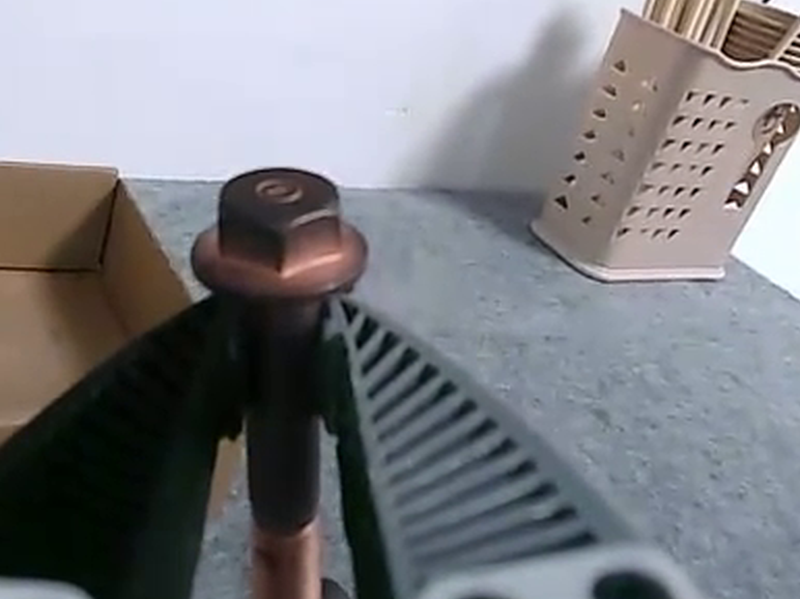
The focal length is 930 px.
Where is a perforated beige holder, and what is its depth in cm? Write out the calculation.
Location: (682, 154)
Endpoints: (626, 278), (720, 55)
Size in the image = sqrt((720 - 626)**2 + (278 - 55)**2) = 242 px
True size ~ 15.3 cm
Depth = focal length * true size / size in the image = 930 * 15.3 / 242 = 58.8 cm
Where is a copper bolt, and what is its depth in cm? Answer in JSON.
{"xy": [278, 247], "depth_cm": 12.2}
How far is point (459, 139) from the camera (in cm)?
63.3
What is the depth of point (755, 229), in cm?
83.7
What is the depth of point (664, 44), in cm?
54.6
